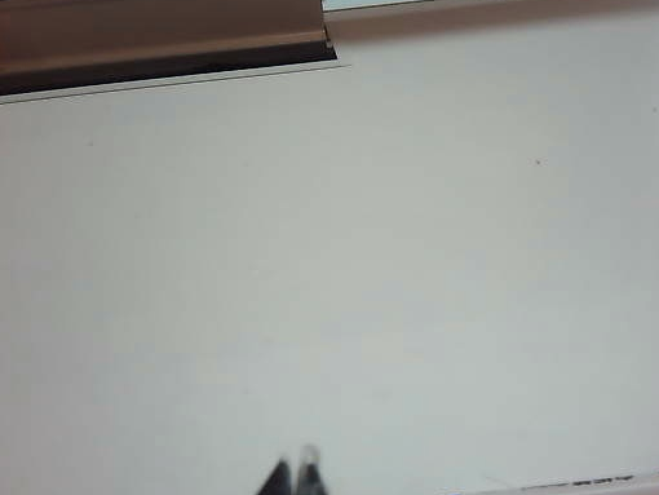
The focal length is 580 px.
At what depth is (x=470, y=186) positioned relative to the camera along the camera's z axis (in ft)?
1.192

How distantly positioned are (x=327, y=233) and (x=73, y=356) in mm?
144

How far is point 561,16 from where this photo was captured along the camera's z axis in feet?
1.930

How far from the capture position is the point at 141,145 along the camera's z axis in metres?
0.441

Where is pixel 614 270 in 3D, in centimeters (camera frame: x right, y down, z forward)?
(14.5, 1.2, 29.4)

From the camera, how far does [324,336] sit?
0.903 feet

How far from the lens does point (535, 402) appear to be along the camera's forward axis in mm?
236

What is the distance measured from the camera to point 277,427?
23.9 centimetres

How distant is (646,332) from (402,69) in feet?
1.089

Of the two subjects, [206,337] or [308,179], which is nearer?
[206,337]

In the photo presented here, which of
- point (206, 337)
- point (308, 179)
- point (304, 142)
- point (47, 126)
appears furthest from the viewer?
point (47, 126)

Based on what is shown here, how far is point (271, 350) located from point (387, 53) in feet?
1.205

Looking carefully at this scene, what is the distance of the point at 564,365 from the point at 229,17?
48.4 centimetres

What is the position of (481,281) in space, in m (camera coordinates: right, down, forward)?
(0.077, 0.017, 0.296)

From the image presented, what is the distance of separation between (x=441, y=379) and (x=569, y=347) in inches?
2.37

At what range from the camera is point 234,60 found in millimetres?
563

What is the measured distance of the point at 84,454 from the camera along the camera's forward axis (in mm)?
238

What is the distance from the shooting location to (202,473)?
0.741 feet

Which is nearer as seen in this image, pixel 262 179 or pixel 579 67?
pixel 262 179

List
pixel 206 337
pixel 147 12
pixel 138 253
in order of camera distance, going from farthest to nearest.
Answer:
pixel 147 12, pixel 138 253, pixel 206 337

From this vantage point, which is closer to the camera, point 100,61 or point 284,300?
point 284,300

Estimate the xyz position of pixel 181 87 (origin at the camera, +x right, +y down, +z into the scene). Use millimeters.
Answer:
(-129, -140, 522)
